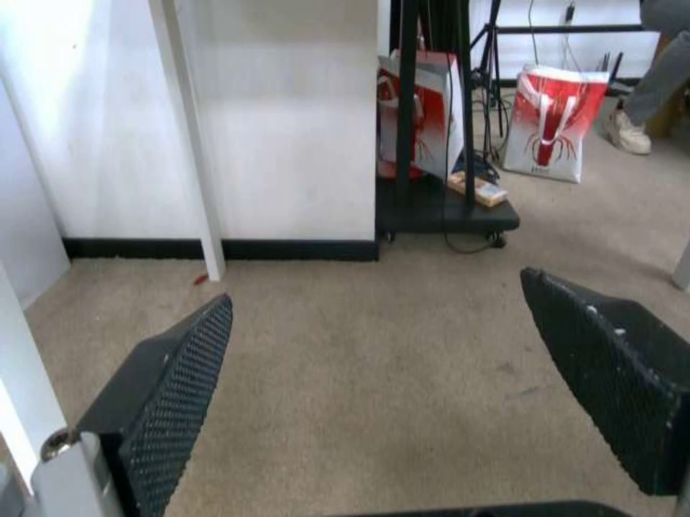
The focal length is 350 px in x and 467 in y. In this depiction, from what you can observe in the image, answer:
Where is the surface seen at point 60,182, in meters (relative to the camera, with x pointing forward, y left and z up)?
(0.917, 0.766, 0.164)

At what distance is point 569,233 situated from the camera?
3.533 ft

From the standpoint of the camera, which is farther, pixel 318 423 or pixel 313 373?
pixel 313 373

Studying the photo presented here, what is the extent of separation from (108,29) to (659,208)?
1681 millimetres

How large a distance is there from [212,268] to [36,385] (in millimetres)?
496

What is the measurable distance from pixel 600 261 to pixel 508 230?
246 millimetres

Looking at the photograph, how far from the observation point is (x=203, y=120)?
2.751 ft

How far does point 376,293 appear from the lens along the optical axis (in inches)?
34.31

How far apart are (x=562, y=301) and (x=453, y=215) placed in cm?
94.4

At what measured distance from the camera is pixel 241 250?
96.8cm

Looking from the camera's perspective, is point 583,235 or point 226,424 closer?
point 226,424

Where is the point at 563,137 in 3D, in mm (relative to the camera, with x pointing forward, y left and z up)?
(1290, -803, 353)

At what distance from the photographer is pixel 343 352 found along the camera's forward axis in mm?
730

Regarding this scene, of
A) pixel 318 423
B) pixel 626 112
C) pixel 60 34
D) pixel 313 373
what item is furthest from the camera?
pixel 626 112

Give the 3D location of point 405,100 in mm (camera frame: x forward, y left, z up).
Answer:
(915, -154, 322)

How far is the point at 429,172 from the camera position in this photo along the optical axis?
1130 mm

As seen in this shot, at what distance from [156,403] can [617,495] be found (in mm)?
665

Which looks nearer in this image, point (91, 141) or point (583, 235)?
point (91, 141)

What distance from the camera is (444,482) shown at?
0.532 m

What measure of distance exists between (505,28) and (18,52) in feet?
8.294

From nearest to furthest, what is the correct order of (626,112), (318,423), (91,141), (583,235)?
(318,423)
(91,141)
(583,235)
(626,112)

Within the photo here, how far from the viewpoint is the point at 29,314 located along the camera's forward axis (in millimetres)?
832

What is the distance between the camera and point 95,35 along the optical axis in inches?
30.54
